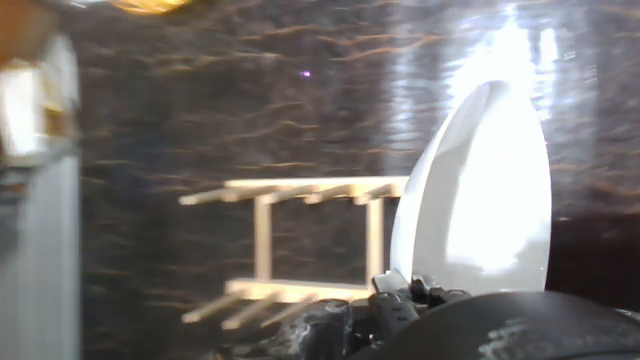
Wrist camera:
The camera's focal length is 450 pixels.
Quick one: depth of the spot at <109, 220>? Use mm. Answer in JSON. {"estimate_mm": 607}
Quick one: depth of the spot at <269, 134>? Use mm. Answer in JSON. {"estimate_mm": 511}
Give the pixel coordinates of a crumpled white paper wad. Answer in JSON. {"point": null}
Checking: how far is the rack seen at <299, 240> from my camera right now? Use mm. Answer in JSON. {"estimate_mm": 505}
